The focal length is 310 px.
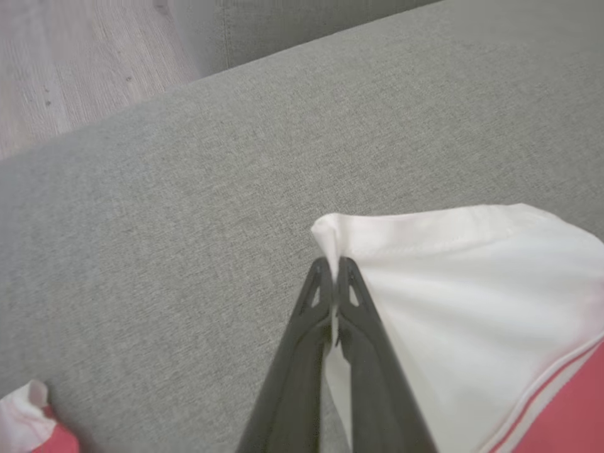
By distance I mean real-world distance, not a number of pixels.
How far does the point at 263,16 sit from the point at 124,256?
309 millimetres

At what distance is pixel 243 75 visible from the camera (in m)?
0.218

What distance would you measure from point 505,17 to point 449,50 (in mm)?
65

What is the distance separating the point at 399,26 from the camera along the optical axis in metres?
0.227

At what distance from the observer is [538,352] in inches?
5.34

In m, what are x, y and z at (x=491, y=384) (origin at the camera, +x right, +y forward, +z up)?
(0.089, 0.133, -0.075)

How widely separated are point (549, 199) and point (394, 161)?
0.095 meters

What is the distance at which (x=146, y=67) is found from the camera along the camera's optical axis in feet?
2.226

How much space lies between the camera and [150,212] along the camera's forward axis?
18.3 centimetres

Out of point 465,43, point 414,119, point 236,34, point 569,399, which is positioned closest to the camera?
point 569,399

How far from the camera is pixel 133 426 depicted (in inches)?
5.79

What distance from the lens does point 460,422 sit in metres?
0.129

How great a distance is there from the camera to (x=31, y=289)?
172mm

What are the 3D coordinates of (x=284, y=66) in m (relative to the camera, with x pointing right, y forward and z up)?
(-0.012, 0.218, 0.111)

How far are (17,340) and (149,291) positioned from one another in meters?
0.071

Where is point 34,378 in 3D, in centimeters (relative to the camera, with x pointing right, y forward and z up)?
(-13.4, 15.8, -7.6)

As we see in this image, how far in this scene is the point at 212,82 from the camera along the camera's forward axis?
8.55 inches

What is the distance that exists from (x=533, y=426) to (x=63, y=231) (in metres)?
0.264

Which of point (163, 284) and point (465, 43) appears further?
point (465, 43)

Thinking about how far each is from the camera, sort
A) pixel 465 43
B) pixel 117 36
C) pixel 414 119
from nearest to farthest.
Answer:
pixel 414 119 < pixel 465 43 < pixel 117 36

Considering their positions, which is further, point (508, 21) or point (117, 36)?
point (117, 36)

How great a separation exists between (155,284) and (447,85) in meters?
0.217
